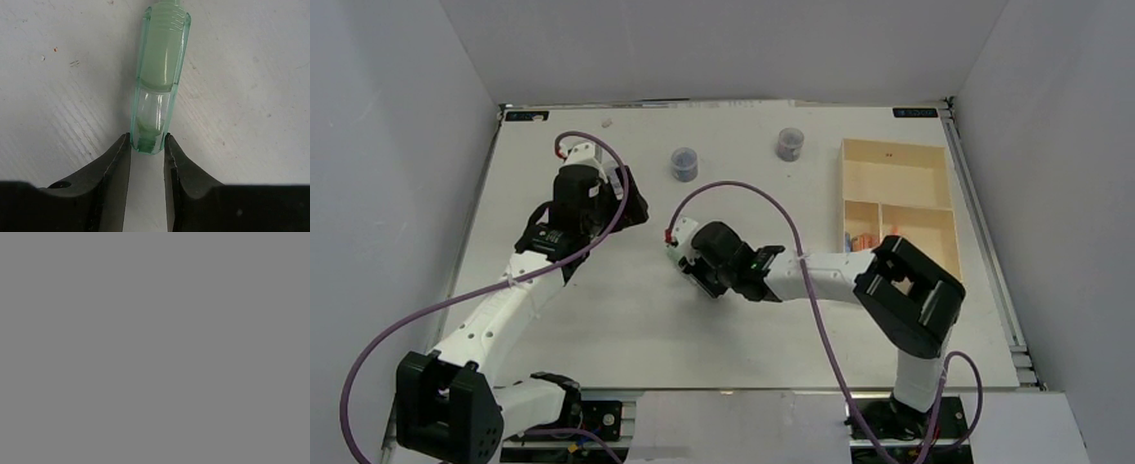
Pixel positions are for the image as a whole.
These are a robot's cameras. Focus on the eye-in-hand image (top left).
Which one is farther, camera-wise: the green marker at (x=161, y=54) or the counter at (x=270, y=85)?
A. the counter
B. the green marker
A. the counter
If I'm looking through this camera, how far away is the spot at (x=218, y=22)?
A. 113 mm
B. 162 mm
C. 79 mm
B. 162 mm
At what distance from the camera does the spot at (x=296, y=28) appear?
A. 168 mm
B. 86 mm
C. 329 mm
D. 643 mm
A. 168 mm
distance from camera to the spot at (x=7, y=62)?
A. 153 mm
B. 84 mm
A. 153 mm
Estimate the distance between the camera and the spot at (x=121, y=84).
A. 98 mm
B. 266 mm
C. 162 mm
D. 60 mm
C. 162 mm
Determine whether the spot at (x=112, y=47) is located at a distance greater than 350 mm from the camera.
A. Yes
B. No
B. No
